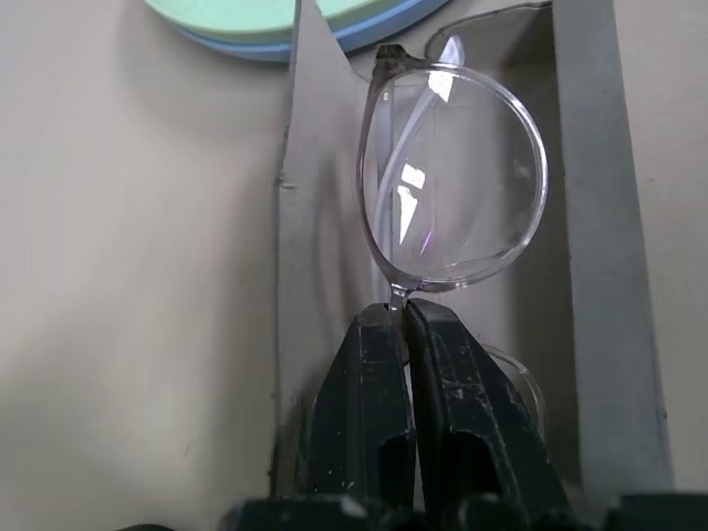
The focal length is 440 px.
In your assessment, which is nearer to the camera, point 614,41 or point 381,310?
point 381,310

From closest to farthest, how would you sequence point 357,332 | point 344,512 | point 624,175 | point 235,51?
point 344,512, point 357,332, point 624,175, point 235,51

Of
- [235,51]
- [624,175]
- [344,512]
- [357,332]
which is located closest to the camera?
[344,512]

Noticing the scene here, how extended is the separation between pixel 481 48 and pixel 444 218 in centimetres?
7.0

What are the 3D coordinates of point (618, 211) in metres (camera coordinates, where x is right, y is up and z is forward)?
(0.062, 0.013, 0.101)

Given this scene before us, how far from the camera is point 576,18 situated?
120 millimetres

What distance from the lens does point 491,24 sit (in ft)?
0.452

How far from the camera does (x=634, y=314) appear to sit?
0.091m

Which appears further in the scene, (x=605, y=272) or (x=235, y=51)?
(x=235, y=51)

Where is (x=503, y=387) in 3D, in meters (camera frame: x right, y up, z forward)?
(0.023, -0.019, 0.068)

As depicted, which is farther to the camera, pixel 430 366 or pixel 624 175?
pixel 624 175

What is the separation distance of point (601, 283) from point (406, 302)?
0.142ft

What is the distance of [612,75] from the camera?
0.369ft

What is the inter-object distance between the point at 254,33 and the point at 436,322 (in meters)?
0.138

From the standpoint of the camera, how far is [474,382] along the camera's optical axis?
6.7cm

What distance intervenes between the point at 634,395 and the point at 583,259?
3.1 centimetres

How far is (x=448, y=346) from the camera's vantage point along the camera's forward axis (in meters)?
0.074

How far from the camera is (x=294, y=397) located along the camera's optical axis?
9.2cm

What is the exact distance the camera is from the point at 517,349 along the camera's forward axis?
0.402 ft

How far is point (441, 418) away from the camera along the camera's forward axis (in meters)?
0.062

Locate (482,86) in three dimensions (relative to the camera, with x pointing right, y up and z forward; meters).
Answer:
(0.034, 0.048, 0.115)

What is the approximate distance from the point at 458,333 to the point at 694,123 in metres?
0.107
